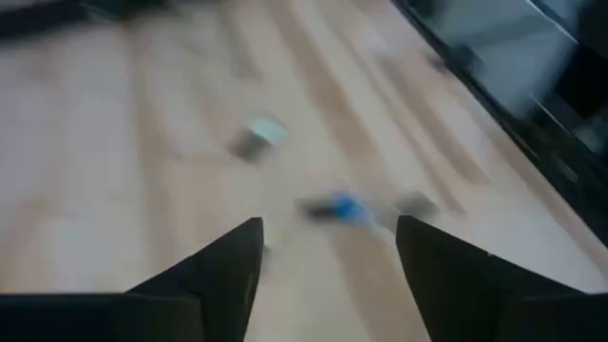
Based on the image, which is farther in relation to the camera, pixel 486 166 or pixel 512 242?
pixel 486 166

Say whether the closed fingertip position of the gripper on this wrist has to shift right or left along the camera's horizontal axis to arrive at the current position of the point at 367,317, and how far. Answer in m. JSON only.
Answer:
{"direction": "right", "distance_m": 0.043}

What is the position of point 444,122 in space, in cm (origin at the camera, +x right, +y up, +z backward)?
(16.3, 6.1, -36.3)

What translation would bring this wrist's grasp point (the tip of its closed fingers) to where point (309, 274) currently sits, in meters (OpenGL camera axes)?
(-0.007, -0.073, -0.174)

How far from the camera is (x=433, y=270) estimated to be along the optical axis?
0.269 feet

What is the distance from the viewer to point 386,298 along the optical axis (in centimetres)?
27.2

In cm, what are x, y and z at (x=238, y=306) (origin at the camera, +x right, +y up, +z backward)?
(-1.7, -3.4, -7.8)

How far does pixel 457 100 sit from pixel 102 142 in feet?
1.419

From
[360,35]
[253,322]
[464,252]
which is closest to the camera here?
[464,252]

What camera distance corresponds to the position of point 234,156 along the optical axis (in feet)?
1.142

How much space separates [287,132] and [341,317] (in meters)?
0.205

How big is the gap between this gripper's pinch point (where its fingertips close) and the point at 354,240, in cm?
19.7

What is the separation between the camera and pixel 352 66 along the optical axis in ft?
1.351

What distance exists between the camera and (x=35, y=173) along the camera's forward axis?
34.2cm

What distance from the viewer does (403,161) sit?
1.111 ft

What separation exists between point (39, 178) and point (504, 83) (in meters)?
0.568

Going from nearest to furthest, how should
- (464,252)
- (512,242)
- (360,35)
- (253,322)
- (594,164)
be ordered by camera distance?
(464,252), (253,322), (512,242), (594,164), (360,35)

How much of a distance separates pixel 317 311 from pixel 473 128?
268mm

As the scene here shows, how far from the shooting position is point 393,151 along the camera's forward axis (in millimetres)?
345

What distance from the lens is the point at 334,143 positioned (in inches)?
13.88

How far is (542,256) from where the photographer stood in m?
0.284

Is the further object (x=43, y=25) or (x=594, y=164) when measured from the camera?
(x=43, y=25)

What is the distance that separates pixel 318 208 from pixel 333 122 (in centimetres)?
11.2

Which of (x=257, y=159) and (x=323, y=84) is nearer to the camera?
(x=257, y=159)

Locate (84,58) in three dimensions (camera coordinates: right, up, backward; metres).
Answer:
(-0.316, 0.164, -0.433)

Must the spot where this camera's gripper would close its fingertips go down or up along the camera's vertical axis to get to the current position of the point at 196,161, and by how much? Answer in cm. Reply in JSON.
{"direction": "up", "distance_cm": 3.3}

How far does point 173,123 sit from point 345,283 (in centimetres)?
27.0
